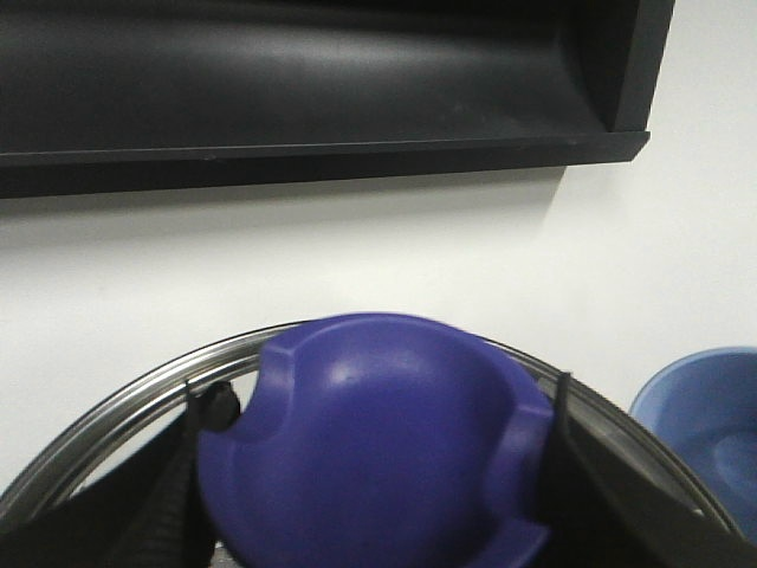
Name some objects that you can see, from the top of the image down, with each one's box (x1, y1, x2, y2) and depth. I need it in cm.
black tray: [0, 0, 673, 198], 30.1 cm
blue cup: [630, 347, 757, 543], 27.4 cm

